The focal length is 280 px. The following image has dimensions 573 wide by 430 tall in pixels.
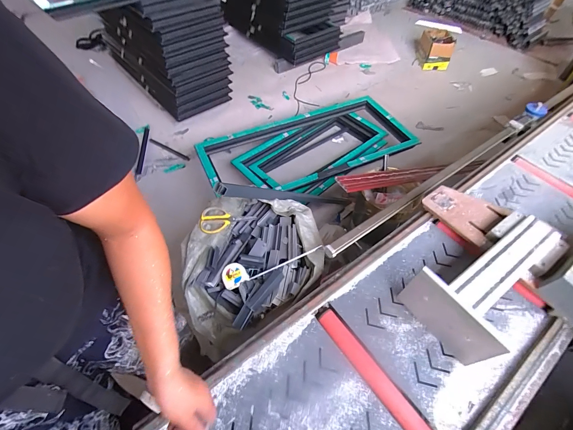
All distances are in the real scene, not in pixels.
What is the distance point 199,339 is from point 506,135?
133.0 centimetres

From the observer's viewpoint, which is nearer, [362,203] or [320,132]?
[362,203]

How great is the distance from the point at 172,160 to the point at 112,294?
172.9 centimetres

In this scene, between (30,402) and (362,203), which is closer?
(30,402)

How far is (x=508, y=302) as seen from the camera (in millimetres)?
679

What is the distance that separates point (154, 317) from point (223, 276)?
0.397 meters

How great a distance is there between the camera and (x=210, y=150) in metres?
1.818

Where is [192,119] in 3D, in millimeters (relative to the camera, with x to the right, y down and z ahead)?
(-737, -748, 2197)

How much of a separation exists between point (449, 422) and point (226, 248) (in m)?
0.657

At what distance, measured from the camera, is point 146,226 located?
376 millimetres

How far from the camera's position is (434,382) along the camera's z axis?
1.898 feet

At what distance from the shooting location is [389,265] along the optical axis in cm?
73.8

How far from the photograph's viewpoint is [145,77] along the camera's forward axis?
7.453ft

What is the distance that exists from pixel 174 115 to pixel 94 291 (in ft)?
6.627

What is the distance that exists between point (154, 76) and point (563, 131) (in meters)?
2.445

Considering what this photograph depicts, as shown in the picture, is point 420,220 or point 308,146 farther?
point 308,146

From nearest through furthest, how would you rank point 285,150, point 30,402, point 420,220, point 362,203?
1. point 30,402
2. point 420,220
3. point 362,203
4. point 285,150

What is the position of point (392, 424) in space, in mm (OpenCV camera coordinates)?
(202, 398, 536)

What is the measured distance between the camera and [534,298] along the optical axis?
2.240 ft

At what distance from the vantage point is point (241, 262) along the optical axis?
0.791 m

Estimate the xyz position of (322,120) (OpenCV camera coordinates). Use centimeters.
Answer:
(26.4, -69.4, 208.0)

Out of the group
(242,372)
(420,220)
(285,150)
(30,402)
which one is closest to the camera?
(30,402)

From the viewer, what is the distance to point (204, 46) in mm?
2033
